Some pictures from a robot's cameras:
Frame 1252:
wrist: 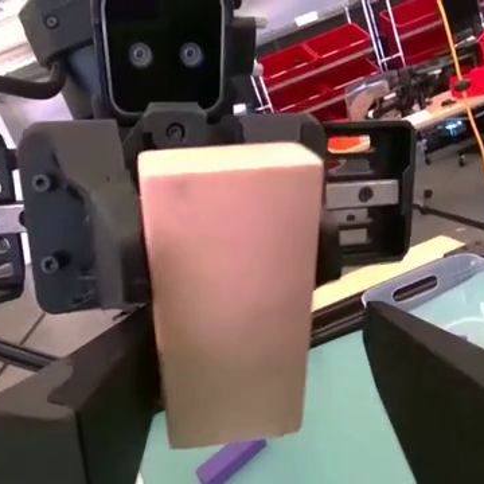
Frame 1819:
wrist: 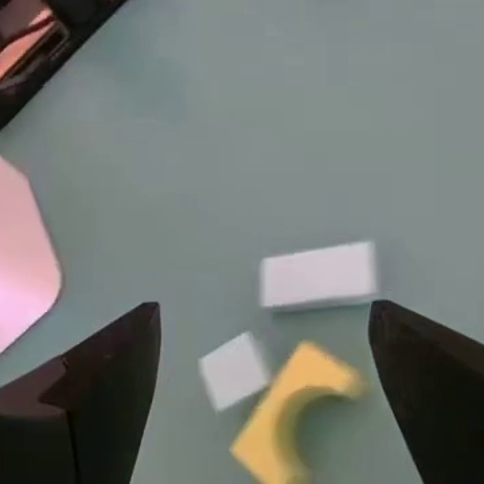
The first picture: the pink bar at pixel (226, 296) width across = 3 centimetres
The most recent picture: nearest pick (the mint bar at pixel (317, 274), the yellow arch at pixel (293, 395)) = the yellow arch
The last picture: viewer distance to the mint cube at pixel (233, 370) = 21 centimetres
